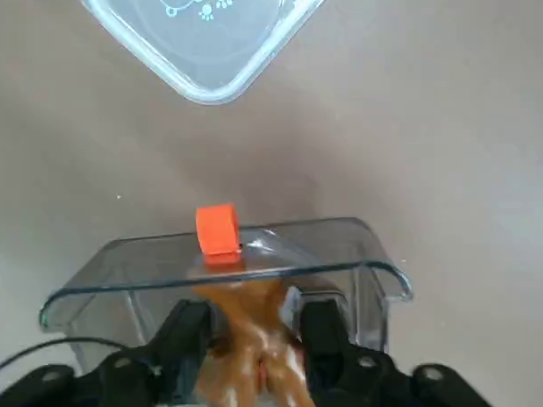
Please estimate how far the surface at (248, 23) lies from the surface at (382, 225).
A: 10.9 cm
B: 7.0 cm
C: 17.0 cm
C
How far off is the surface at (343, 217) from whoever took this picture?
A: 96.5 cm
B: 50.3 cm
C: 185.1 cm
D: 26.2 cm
D
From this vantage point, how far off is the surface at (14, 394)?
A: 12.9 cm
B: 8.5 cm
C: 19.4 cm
B
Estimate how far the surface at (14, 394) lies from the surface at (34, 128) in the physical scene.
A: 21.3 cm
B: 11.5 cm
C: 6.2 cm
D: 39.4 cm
A
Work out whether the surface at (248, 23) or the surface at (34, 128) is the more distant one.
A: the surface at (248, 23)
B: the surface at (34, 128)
B
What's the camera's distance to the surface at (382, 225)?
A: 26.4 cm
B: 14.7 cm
A
